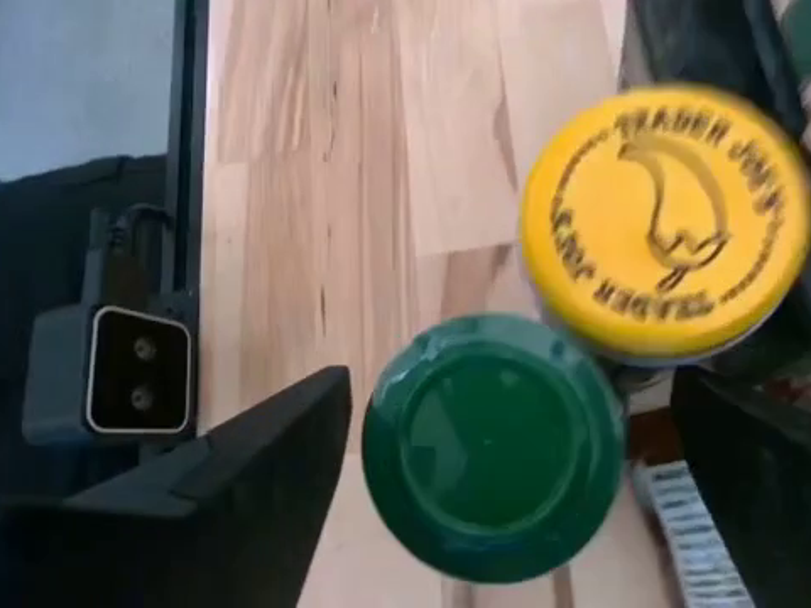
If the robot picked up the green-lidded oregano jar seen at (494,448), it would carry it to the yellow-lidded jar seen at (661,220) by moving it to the right in the frame.
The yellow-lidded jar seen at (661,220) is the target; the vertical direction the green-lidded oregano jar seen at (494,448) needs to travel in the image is up.
